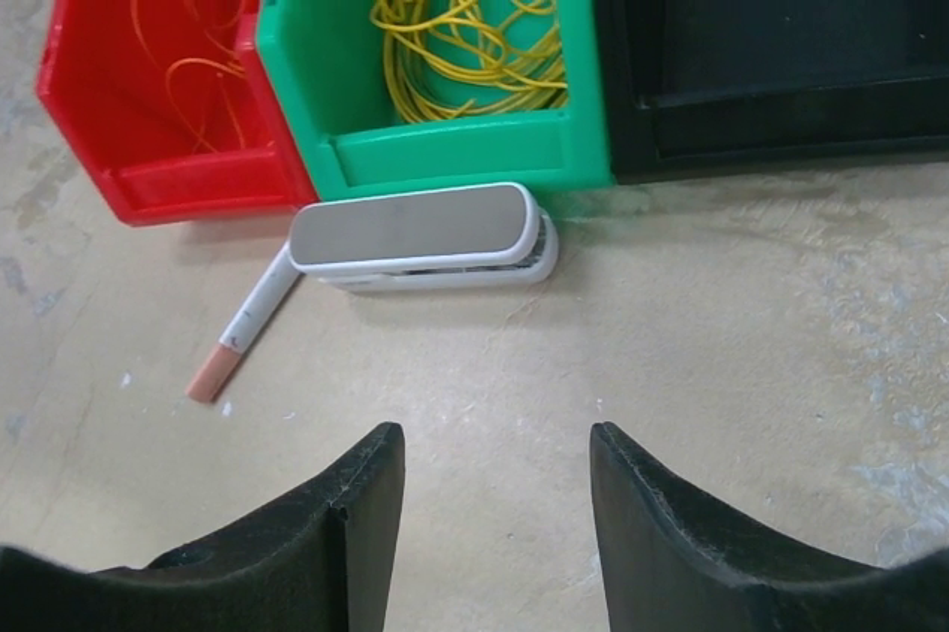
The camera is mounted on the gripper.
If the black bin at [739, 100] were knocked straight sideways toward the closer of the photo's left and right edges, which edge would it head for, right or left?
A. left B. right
B
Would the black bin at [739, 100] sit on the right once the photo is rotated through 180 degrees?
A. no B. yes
A
